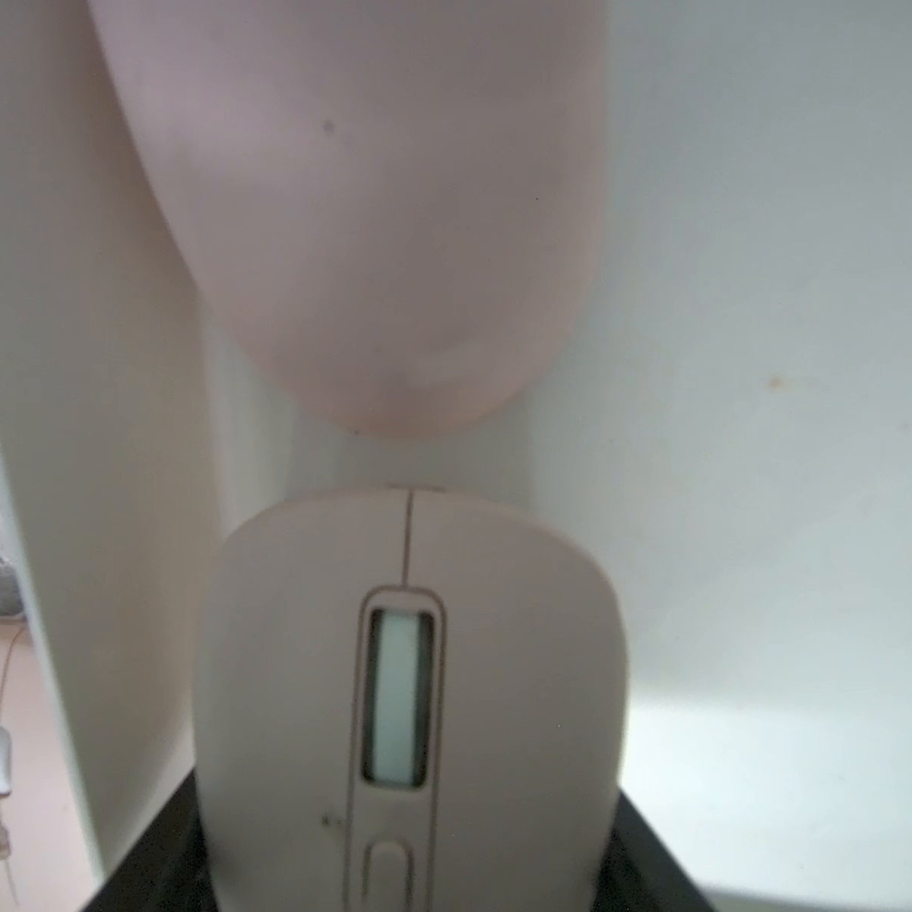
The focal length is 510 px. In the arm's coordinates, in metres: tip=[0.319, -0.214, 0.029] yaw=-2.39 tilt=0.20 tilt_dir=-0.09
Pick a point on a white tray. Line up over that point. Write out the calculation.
White tray: at (824, 432)
Where the gripper would land: (408, 683)
Offset right in the picture ~ 0.067 m
Offset up in the picture ~ 0.056 m
Picture right, in the arm's axes = (cos(yaw), sin(yaw)) = (cos(-2.39), sin(-2.39)) = (-0.731, -0.683)
Picture up, in the arm's axes = (-sin(yaw), cos(yaw)) = (0.683, -0.731)
Move = offset right * picture right + offset up * picture up = 0.067 * (-0.731, -0.683) + 0.056 * (0.683, -0.731) = (-0.011, -0.087) m
Goal = tip + move = (0.319, -0.214) + (-0.011, -0.087) = (0.308, -0.301) m
Length of the move = sqrt((-0.011)**2 + (-0.087)**2) = 0.088 m
Lined up before the move (within 0.02 m)? 0.088 >= 0.02, so no
